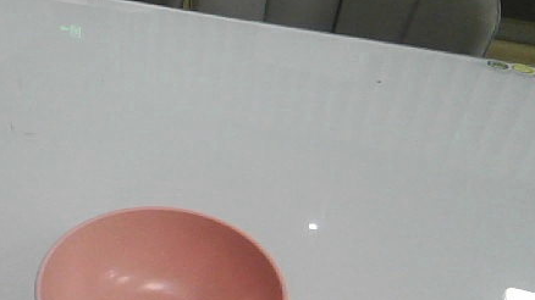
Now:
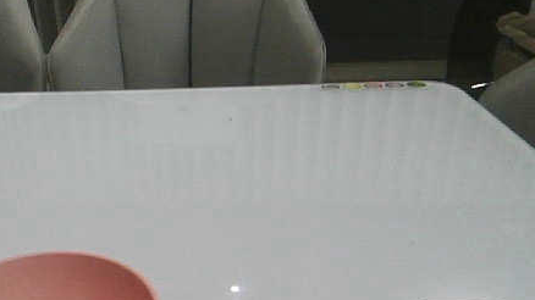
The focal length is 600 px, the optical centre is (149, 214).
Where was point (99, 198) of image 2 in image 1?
[227, 146]
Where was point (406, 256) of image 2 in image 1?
out of view
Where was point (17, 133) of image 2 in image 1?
[153, 53]
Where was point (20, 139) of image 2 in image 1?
[155, 61]
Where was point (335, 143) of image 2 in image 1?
[488, 136]
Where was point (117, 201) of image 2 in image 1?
[245, 154]
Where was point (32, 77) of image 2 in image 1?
out of view
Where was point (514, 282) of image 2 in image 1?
out of view
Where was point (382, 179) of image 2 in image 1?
[533, 192]
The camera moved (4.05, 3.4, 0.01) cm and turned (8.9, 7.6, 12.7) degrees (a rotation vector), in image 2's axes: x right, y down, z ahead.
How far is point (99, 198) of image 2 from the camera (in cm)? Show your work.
Same point in image 1: (227, 146)
Lens distortion: small
Without the rotation = (227, 146) rotated by (-8.9, -7.6, -12.7) degrees = (141, 233)
Disparity in x = 141 - 99 = 42 px
Pixels from centre = 141 - 149 = -8 px
Depth = (focal length · move right - pixels from centre · move ahead) / disparity = (600 · 4.05 - (-8) · 0.01) / 42 = (2430 - (-0.08)) / 42 = 2430.08 / 42 = 57.9 cm
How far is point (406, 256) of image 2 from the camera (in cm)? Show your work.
Same point in image 1: out of view, so can't triangulate
Depth ≈ 47.0 cm
